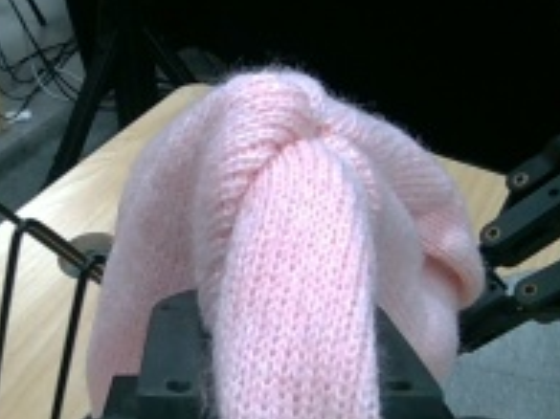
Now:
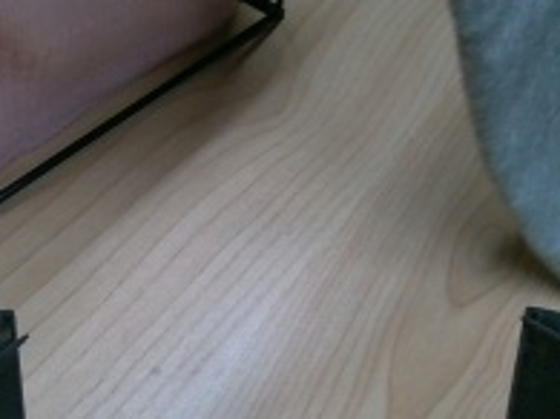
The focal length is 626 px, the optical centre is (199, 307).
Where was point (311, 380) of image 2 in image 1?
out of view
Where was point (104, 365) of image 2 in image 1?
out of view
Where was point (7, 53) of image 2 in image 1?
out of view
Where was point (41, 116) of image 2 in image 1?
out of view
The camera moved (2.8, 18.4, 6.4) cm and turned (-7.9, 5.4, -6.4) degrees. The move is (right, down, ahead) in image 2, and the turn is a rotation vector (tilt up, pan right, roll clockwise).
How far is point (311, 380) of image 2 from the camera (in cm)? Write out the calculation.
Match in image 1: out of view, so can't triangulate
Estimated depth: about 18.3 cm
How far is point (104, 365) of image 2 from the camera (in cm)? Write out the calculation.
Match in image 1: out of view, so can't triangulate
Estimated depth: about 17.8 cm
